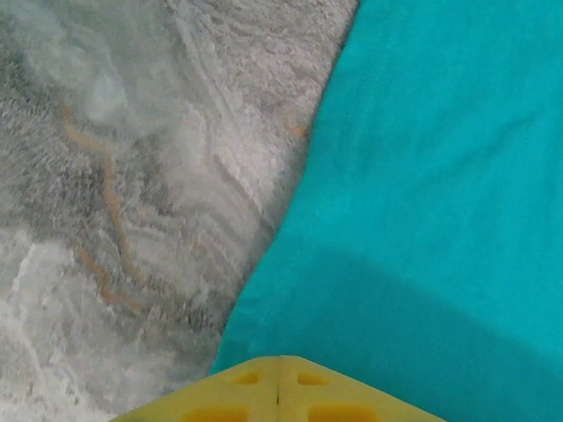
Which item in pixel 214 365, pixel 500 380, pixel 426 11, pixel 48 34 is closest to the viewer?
pixel 48 34

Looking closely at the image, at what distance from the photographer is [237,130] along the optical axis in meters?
0.156

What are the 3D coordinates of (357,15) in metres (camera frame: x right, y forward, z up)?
(0.029, 0.168, 0.074)

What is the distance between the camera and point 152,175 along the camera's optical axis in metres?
0.147

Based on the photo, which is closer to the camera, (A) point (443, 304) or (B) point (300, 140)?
(B) point (300, 140)

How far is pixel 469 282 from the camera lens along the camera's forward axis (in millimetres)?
191

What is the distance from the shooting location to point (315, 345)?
16.9 centimetres

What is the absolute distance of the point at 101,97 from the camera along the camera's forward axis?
0.141 metres

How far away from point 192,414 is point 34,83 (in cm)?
11.4

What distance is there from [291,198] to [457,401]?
0.117m

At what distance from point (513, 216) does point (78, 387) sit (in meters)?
0.187

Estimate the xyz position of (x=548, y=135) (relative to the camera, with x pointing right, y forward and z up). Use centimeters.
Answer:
(12.1, 20.3, 3.4)

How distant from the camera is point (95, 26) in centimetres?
13.9

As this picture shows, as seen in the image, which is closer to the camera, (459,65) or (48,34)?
(48,34)

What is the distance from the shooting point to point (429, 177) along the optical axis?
0.183 m

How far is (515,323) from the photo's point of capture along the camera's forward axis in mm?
201

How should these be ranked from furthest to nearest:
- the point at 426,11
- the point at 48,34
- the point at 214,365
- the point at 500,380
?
the point at 500,380, the point at 426,11, the point at 214,365, the point at 48,34

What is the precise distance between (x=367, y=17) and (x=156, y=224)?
110mm

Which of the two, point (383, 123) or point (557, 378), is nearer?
point (383, 123)

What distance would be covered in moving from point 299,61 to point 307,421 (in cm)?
12.9

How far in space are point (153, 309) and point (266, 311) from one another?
0.132 ft

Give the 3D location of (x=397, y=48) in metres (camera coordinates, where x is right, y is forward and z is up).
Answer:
(0.045, 0.175, 0.064)

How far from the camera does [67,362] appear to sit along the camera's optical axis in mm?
140
